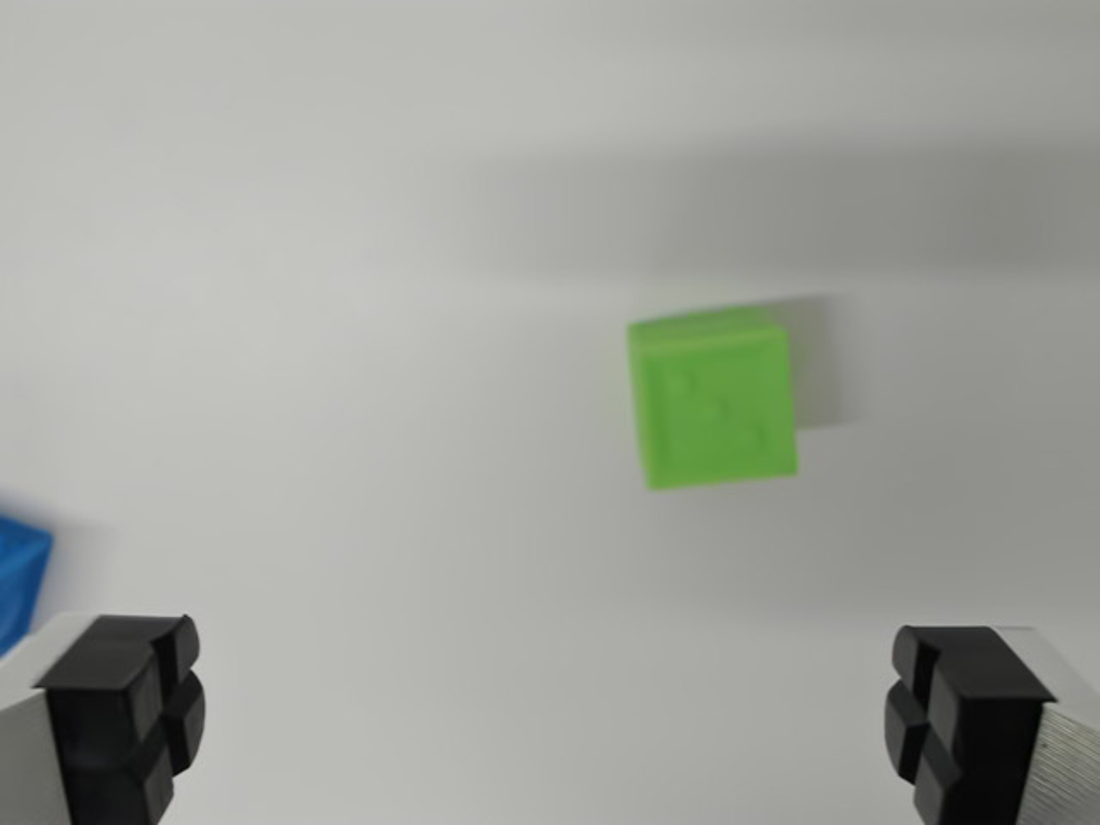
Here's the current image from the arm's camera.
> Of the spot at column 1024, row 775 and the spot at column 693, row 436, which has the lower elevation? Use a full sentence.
The one that's lower is the spot at column 693, row 436.
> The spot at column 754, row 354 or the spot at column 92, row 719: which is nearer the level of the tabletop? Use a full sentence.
The one that's lower is the spot at column 754, row 354.
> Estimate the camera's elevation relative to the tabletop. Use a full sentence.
The lens's height over the tabletop is 355 mm.
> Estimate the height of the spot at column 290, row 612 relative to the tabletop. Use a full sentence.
Relative to the tabletop, the height of the spot at column 290, row 612 is 0 mm.
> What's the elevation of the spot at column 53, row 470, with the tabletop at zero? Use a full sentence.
Relative to the tabletop, the height of the spot at column 53, row 470 is 0 mm.
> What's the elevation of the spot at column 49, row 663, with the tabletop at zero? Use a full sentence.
The spot at column 49, row 663 is 272 mm above the tabletop.
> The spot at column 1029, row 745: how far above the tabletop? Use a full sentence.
Relative to the tabletop, the height of the spot at column 1029, row 745 is 275 mm.
